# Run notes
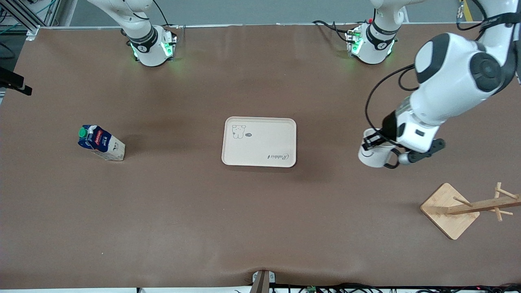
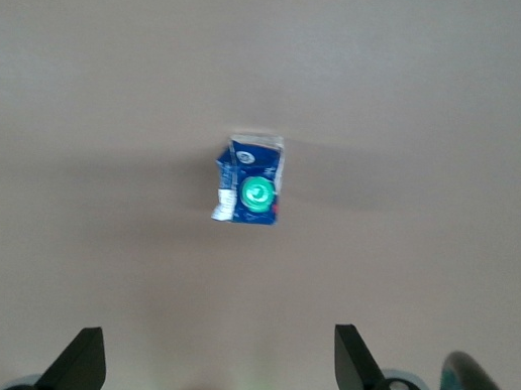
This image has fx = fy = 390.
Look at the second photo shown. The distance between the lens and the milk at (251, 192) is 39 cm.
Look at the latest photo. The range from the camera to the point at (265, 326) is 66 cm.
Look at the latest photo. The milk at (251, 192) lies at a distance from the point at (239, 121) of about 21 cm.
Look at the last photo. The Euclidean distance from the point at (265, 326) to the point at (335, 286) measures 14 cm.
